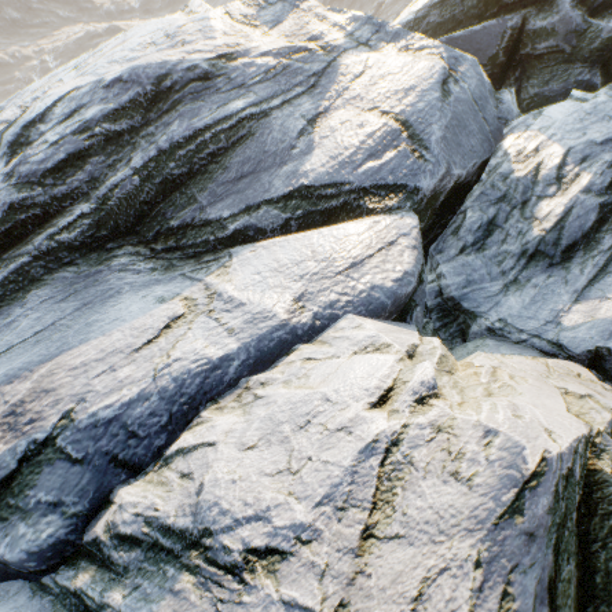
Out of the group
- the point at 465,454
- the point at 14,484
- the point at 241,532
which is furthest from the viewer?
the point at 14,484

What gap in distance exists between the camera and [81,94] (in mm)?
10745

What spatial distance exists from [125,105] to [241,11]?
17.1 ft

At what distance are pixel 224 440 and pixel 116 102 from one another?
8690 mm

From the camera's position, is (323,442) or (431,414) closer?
(431,414)

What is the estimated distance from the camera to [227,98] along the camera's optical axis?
1008 centimetres

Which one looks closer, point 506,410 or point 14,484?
point 506,410

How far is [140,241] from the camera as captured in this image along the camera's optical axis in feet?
29.4

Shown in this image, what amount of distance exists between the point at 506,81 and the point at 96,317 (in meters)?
13.3

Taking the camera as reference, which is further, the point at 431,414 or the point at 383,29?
the point at 383,29

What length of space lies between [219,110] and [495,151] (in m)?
5.96

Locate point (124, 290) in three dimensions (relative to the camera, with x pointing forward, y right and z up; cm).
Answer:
(772, -312, 23)

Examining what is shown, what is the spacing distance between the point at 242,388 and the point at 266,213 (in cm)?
396

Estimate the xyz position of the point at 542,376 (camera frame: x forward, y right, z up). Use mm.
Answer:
(5043, 2782, -837)

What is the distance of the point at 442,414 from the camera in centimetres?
333

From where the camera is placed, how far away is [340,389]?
13.2 ft

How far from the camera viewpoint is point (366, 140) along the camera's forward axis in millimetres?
8471

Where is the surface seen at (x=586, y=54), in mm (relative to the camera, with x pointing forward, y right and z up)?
(11646, 7277, 6461)

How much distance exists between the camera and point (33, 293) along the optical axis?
27.5 ft

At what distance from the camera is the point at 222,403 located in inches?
203

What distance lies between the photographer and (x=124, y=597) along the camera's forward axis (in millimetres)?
3686

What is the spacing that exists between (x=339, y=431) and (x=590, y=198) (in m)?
6.45

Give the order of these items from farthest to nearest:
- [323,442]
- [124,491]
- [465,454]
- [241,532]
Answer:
[124,491], [323,442], [241,532], [465,454]
